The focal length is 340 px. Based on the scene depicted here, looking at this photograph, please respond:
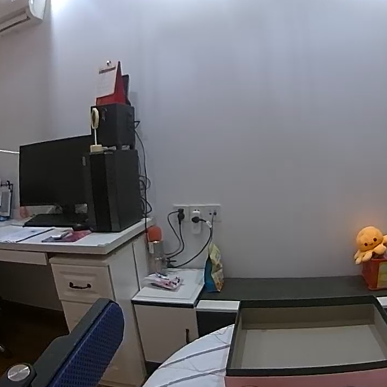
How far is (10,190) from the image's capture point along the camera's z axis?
2005 millimetres

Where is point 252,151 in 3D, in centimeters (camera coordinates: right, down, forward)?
(28.3, -20.6, 160.7)

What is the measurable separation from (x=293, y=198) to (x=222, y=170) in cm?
38.0

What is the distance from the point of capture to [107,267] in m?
1.278

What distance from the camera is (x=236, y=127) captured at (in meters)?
1.615

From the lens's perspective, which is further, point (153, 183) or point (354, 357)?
point (153, 183)

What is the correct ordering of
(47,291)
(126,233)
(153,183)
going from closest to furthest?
(126,233) < (153,183) < (47,291)

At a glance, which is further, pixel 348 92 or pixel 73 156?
pixel 73 156

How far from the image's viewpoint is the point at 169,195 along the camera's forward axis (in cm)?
173.9

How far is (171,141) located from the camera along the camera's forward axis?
5.595ft

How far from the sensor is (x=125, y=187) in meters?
1.551

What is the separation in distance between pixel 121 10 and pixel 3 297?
2170 millimetres

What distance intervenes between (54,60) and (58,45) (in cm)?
9.9

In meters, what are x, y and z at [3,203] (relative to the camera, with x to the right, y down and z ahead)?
(-1.302, 0.052, 2.007)

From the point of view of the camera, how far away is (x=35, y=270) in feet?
6.854

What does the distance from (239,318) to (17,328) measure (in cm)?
197.2

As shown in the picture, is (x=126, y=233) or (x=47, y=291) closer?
(x=126, y=233)

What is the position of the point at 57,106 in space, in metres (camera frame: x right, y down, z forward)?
(-0.841, -0.516, 1.874)

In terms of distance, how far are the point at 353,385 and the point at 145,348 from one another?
1.272 metres

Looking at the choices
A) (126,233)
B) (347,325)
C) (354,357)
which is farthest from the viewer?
(126,233)

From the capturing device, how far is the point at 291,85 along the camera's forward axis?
1525 mm

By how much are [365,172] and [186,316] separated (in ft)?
3.567

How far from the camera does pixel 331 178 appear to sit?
1.525 m
